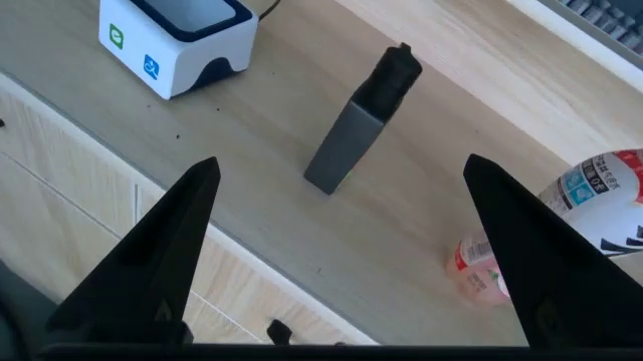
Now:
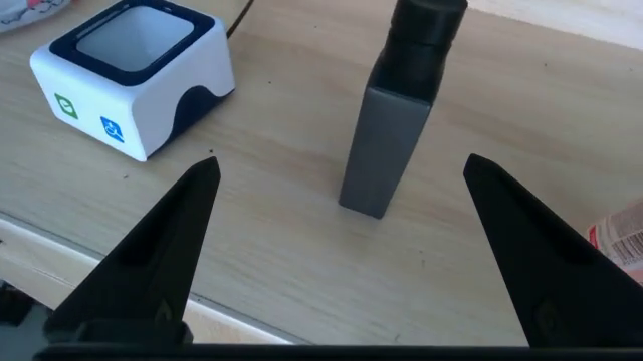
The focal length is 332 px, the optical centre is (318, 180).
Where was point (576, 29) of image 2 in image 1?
[505, 113]
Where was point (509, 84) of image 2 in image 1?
[447, 136]
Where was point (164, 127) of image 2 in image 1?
[189, 79]
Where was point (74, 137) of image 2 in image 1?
[109, 62]
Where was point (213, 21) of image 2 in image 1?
[251, 15]
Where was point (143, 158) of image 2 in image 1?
[167, 97]
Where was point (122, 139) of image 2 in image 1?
[155, 77]
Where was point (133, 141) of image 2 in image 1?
[165, 82]
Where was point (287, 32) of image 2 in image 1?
[296, 38]
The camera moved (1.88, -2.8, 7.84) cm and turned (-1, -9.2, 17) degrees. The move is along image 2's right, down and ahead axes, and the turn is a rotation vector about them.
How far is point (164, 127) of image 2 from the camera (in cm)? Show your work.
Same point in image 1: (189, 79)
Lens distortion: small
Corrected for the turn = (189, 79) rotated by (1, 9.2, -17) degrees = (223, 111)
Disparity in x = 223 - 164 = 59 px
Pixels from centre = 223 - 318 = -95 px
Depth = (focal length * move right - pixels from centre * move ahead) / disparity = (332 * 1.88 - (-95) * 7.84) / 59 = (624.16 - (-744.8)) / 59 = 1368.96 / 59 = 23.2 cm
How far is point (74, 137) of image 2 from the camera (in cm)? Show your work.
Same point in image 1: (109, 62)
Lens distortion: small
Corrected for the turn = (109, 62) rotated by (1, 9.2, -17) degrees = (153, 120)
Disparity in x = 153 - 74 = 79 px
Pixels from centre = 153 - 318 = -165 px
Depth = (focal length * move right - pixels from centre * move ahead) / disparity = (332 * 1.88 - (-165) * 7.84) / 79 = (624.16 - (-1293.6)) / 79 = 1917.76 / 79 = 24.3 cm
